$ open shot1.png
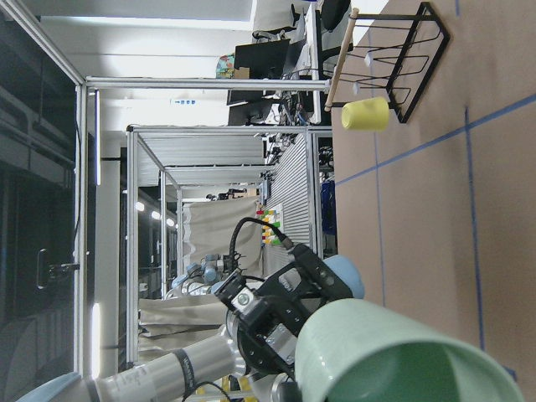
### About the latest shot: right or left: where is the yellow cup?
Right

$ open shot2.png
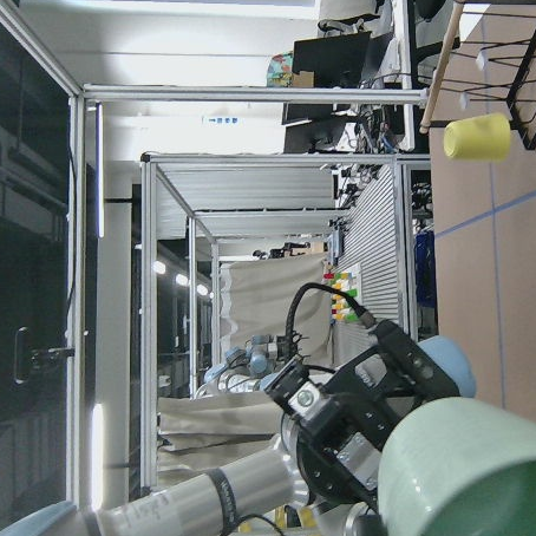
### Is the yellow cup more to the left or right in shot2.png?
Right

